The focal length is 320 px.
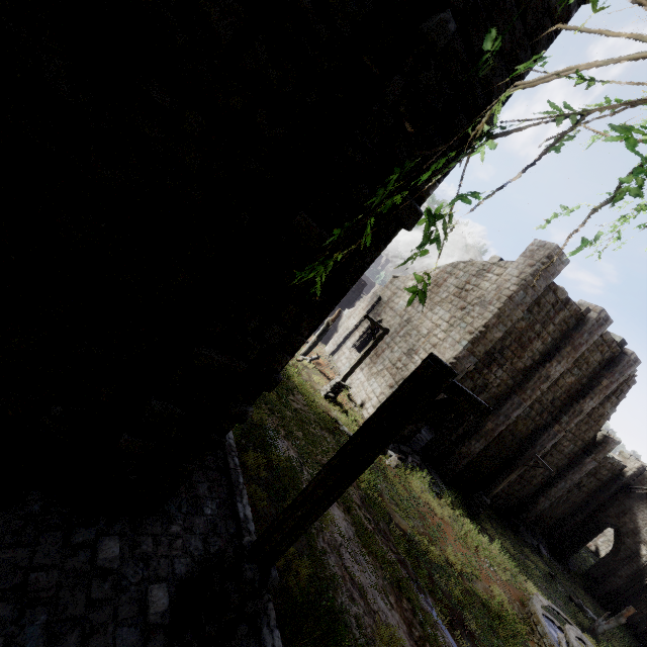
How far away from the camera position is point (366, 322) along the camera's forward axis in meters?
24.0

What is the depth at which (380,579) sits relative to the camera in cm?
839

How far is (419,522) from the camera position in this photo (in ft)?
40.5

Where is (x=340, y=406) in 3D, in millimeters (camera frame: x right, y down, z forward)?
(870, 4351, 16875)

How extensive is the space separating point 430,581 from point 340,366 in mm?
14637

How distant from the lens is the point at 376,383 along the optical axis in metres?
19.3

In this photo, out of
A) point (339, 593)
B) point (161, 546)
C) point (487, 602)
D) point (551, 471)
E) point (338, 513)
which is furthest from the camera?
point (551, 471)

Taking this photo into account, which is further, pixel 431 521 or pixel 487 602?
pixel 431 521

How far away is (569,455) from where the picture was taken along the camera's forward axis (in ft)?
69.7

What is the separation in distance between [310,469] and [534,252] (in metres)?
13.7

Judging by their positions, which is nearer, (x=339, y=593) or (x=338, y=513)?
(x=339, y=593)

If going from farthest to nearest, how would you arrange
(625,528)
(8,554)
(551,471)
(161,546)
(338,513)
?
(625,528)
(551,471)
(338,513)
(161,546)
(8,554)

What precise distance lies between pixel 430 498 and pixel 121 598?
13643 millimetres

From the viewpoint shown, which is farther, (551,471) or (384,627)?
(551,471)

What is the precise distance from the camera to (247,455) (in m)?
8.74

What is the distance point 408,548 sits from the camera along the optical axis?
413 inches

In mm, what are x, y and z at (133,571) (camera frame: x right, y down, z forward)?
(-2579, 3377, 4402)

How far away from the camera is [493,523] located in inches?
752

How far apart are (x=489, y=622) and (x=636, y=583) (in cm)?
2226

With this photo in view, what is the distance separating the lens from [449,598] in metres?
9.70

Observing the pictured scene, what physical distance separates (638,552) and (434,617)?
24831mm

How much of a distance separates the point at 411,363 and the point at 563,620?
1171 centimetres

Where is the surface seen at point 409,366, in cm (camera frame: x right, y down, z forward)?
(478, 237, 1788)
